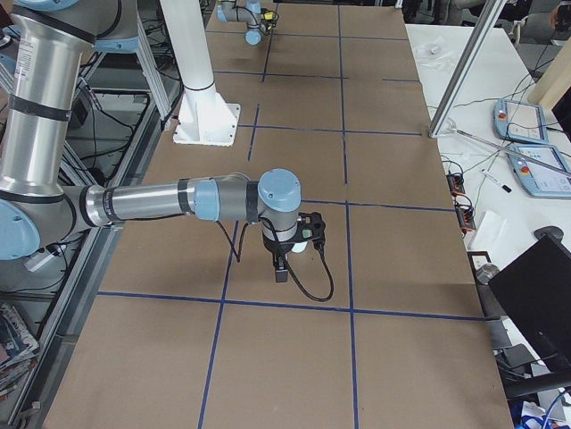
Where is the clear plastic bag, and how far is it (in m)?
(433, 54), 1.962 m
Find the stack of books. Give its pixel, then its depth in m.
(18, 346), 1.525 m
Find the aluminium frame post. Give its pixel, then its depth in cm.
(490, 15), 101.4 cm
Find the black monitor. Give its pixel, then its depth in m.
(536, 289), 0.822 m
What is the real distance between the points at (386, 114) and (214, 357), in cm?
124.5
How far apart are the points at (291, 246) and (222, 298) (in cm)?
42.6
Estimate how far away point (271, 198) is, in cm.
56.7
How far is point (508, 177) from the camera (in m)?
1.453
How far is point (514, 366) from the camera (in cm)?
99.4
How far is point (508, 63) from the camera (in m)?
1.969
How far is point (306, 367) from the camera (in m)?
0.915
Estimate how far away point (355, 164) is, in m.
1.358
